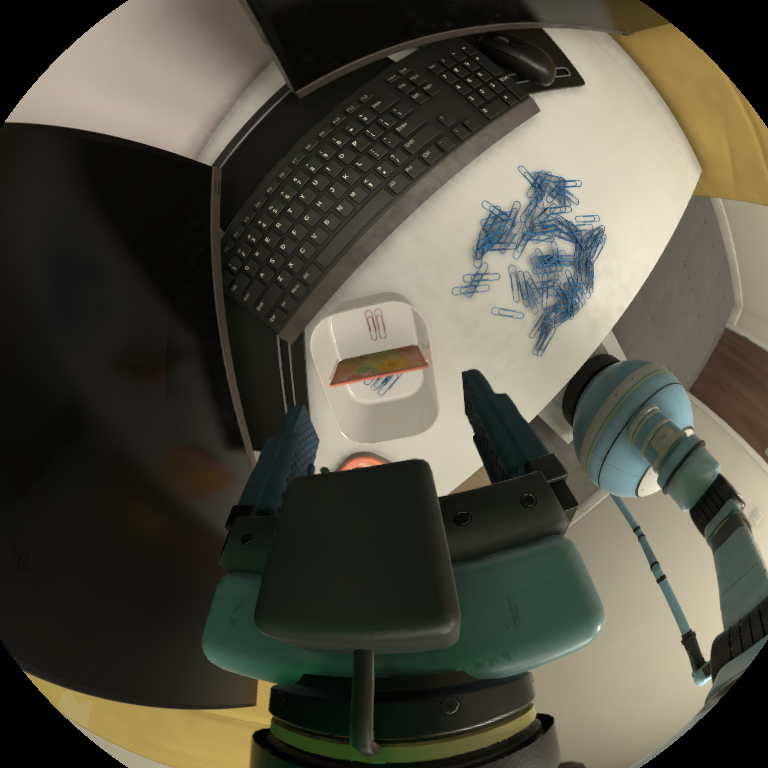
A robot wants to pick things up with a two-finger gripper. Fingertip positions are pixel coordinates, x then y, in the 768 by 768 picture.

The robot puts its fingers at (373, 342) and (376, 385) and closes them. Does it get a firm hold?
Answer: Yes

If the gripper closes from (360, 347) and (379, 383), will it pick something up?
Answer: Yes

